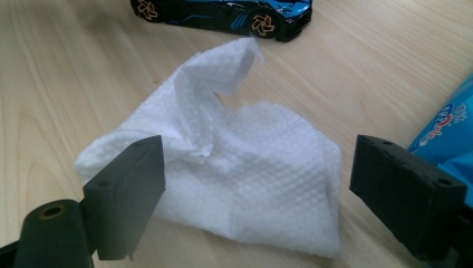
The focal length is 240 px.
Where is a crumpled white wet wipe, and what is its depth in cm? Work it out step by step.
Location: (240, 168)
Endpoints: (152, 94), (286, 248)
Size in the image = √((286 − 152)² + (248 − 94)²) = 204 px
Real size ≈ 9.3 cm
Distance from the camera = focal length × real size / size in the image = 240 × 9.3 / 204 = 10.9 cm
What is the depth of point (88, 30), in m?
0.19
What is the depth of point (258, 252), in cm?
10.5
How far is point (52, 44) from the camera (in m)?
0.18
